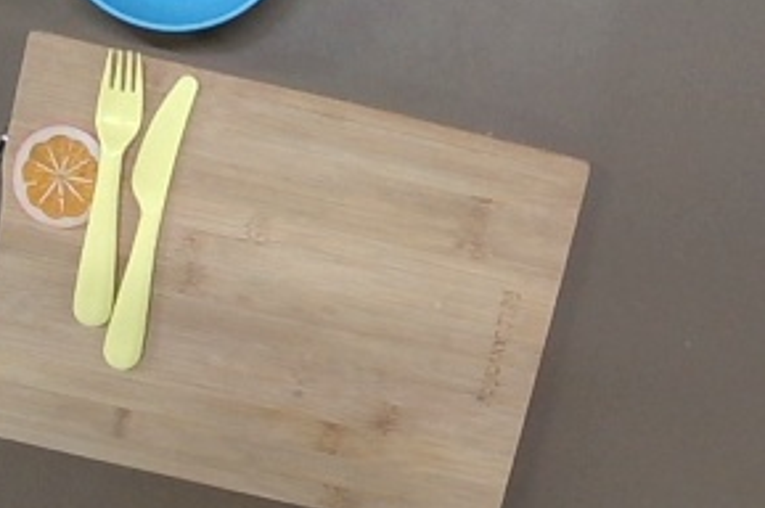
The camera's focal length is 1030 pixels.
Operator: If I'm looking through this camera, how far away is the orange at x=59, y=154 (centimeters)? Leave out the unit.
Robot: 58.0
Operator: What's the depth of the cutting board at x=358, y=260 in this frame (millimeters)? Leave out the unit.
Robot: 593
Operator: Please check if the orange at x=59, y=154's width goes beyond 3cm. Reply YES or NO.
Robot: YES
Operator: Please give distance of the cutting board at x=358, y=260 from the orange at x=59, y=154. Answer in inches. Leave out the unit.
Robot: 7.1
